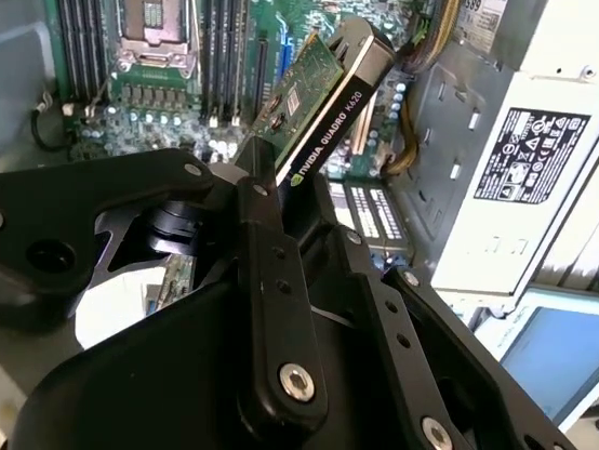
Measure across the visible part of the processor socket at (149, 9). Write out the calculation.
Real size ≈ 6.8 cm
Edge pixels: (117, 11), (196, 7)
Size in the image = √((196 − 117)² + (11 − 7)²) = 79 px
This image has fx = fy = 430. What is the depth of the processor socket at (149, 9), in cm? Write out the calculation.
Distance = focal length × real size ÷ size in the image = 430 × 6.8 ÷ 79 = 37.0 cm
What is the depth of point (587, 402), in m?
0.605
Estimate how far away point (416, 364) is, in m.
0.077
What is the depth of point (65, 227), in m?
0.073
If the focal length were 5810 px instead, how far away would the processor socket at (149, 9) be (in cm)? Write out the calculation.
Distance = focal length × real size ÷ size in the image = 5810 × 6.8 ÷ 79 = 500.1 cm
